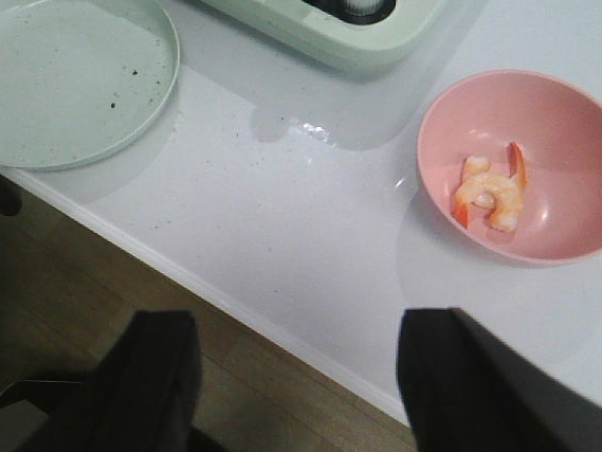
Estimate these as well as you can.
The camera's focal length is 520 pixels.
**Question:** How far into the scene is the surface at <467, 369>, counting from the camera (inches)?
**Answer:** 3.6 inches.

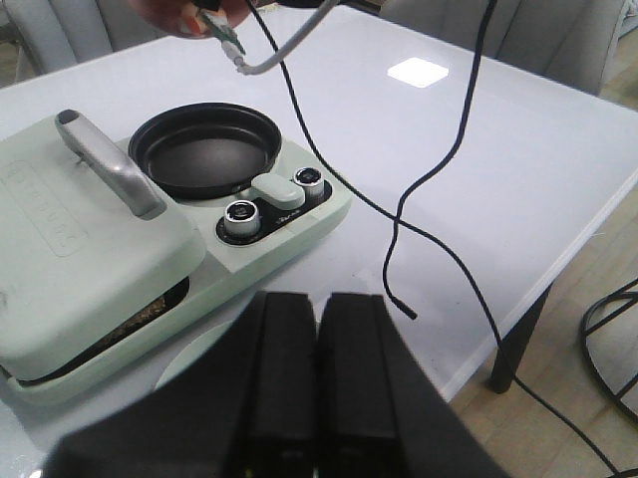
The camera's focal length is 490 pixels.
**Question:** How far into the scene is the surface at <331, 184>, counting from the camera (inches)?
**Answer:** 20.6 inches.

